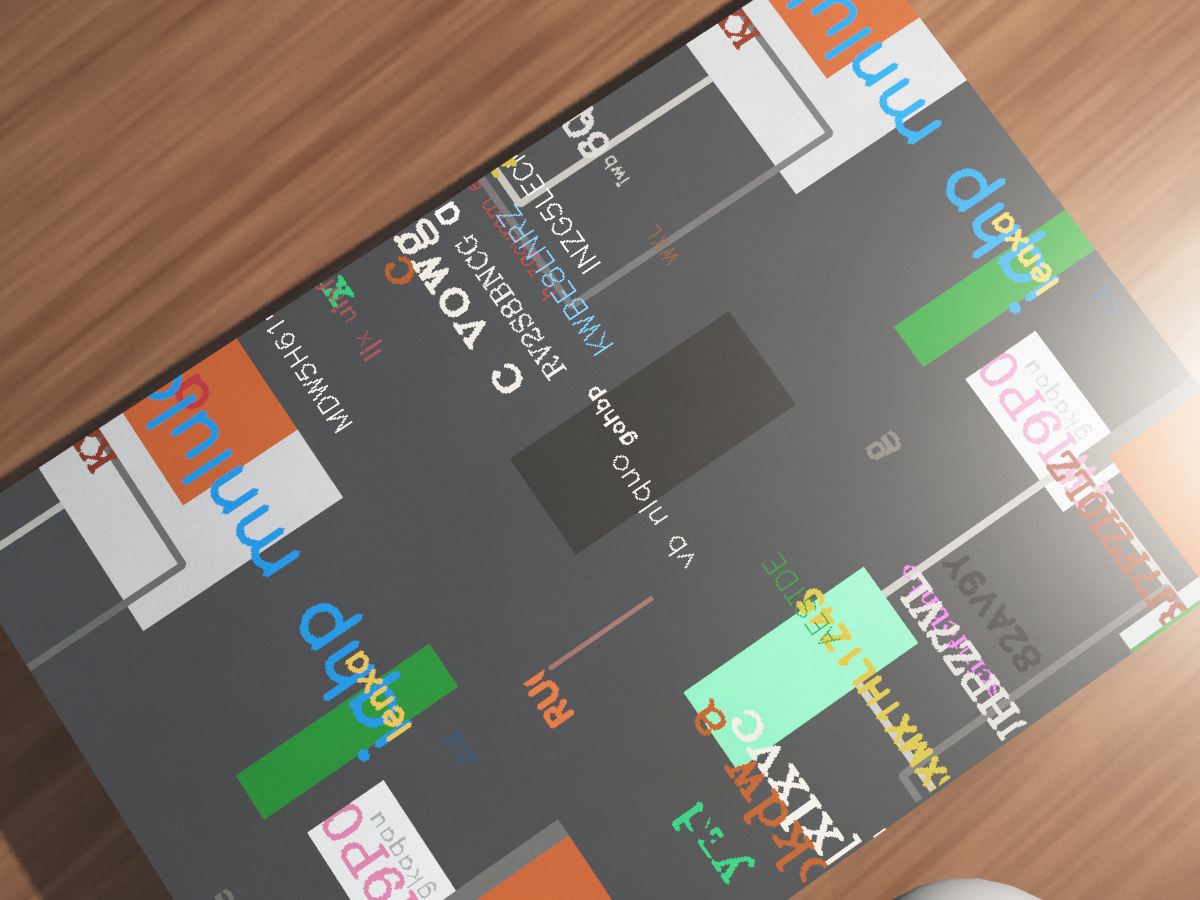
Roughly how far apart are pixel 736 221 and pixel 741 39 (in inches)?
1.68

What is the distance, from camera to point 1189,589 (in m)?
0.375

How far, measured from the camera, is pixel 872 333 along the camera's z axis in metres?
0.384

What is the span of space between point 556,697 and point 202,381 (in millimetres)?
103

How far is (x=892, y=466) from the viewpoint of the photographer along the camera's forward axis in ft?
1.244

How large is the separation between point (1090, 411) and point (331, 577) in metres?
0.168

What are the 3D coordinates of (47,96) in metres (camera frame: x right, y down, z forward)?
(-0.134, -0.086, 0.424)

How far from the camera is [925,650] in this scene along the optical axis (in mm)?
372

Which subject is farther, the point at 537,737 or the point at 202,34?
the point at 202,34

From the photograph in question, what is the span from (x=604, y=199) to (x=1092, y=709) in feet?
0.525

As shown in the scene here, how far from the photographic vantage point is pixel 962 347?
1.258 ft

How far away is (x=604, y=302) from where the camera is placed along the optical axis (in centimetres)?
38.5

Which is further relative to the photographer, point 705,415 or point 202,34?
point 202,34

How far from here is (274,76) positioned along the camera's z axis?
1.393ft

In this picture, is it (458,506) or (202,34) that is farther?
(202,34)

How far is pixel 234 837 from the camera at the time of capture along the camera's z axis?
1.201ft

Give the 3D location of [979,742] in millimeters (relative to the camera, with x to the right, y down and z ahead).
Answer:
(80, 62, 369)

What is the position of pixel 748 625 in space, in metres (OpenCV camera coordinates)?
(0.032, 0.037, 0.373)

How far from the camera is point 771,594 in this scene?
0.375 meters

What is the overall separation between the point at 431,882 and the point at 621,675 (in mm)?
58

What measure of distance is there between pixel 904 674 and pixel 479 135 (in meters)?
0.163
